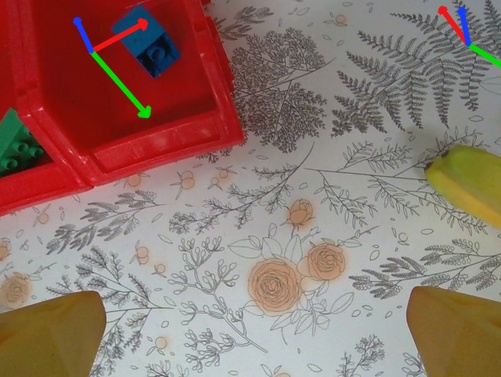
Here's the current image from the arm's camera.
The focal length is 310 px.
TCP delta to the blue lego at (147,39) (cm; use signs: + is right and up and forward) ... [-8.1, +7.6, +19.2]
